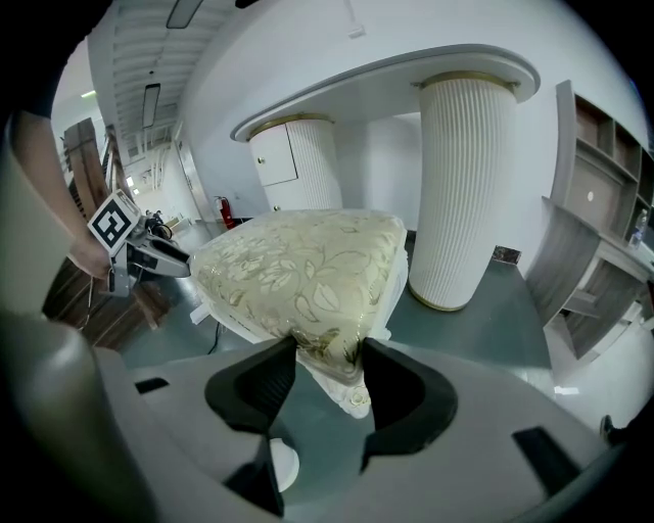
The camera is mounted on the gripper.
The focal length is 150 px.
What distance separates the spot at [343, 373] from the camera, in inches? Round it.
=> Estimated at 4 in.
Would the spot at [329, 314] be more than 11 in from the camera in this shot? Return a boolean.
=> False
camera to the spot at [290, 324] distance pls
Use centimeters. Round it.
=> Depth: 11 cm.
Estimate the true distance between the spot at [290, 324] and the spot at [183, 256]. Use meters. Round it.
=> They're about 0.29 m apart.
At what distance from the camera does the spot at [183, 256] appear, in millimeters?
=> The depth is 238 mm.
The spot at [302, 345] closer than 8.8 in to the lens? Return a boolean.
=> True
